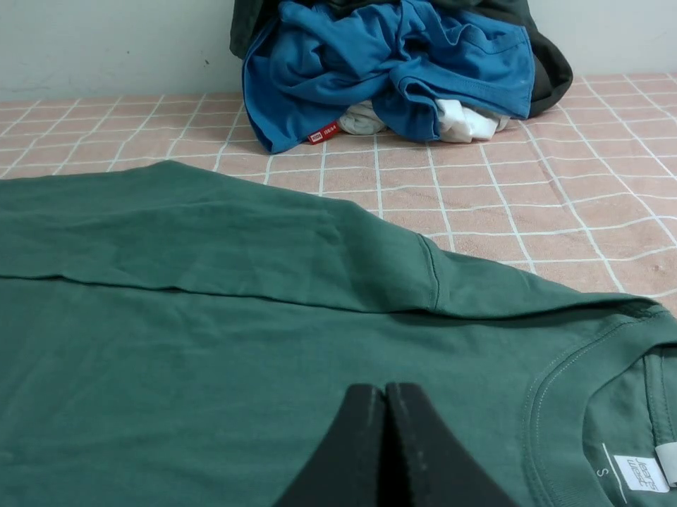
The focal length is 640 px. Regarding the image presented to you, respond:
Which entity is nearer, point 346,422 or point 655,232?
point 346,422

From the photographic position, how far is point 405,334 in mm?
368

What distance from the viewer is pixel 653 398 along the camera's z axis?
0.312 metres

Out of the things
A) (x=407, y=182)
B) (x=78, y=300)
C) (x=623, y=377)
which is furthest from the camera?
(x=407, y=182)

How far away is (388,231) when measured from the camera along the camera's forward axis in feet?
1.411

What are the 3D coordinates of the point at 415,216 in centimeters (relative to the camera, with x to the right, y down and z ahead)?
(5.9, -2.8, 48.4)

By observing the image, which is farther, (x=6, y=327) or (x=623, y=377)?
(x=6, y=327)

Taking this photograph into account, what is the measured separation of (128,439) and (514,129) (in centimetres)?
45.6

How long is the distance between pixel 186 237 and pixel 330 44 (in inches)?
8.79

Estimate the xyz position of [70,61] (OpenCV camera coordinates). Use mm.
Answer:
(-307, -220, 755)

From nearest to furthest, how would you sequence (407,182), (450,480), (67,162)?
(450,480) → (407,182) → (67,162)

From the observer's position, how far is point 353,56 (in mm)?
568

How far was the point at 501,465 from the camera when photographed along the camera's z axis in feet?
0.940

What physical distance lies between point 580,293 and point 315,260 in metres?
0.170

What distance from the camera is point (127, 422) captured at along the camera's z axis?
0.325 m

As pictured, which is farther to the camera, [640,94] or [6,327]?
[640,94]

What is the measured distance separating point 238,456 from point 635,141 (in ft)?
1.521

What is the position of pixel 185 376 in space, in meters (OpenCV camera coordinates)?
(-0.083, 0.067, 0.351)

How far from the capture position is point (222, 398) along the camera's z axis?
1.099ft

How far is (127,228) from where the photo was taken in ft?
1.578

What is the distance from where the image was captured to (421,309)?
1.218 feet

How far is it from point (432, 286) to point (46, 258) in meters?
0.272

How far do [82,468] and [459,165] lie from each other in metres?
0.382
